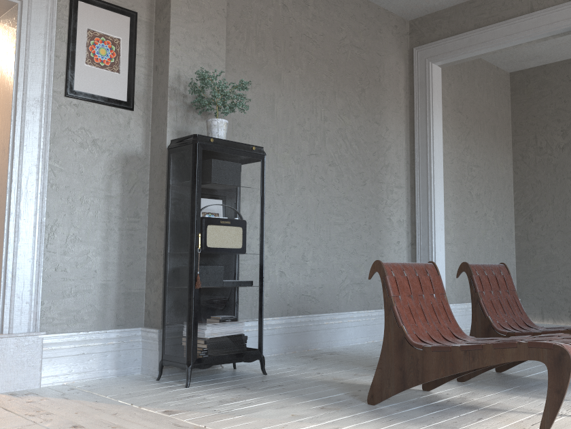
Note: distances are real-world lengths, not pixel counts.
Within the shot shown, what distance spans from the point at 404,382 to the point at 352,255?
2648 mm

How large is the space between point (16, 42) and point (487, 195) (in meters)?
5.59

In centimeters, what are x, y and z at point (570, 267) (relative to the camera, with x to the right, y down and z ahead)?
(348, 65, 720)

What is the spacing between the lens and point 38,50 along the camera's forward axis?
141 inches

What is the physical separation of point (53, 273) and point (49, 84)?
3.66 feet

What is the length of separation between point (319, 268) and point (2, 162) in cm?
263

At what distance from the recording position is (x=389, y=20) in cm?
609

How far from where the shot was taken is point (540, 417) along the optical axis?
2713 millimetres

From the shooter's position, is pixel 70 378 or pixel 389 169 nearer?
pixel 70 378

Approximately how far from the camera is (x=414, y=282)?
3.11 m

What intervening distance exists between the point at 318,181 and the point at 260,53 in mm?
1185

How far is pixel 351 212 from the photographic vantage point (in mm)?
5490

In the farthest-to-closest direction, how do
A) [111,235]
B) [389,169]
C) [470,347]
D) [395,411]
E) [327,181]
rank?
[389,169] > [327,181] > [111,235] > [395,411] > [470,347]

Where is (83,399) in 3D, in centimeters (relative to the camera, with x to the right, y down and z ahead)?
(-103, 95, 317)

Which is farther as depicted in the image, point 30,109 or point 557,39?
point 557,39

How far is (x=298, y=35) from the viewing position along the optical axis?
16.9 ft

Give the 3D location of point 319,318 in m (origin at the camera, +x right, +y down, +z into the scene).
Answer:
(0.29, 0.87, 5.06)

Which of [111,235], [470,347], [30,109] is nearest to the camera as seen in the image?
[470,347]

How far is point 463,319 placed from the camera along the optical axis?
6.71m

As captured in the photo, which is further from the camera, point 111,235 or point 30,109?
point 111,235

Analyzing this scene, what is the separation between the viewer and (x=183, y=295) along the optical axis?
11.7 feet

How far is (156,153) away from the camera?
4.03 meters

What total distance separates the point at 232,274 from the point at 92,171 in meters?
1.08
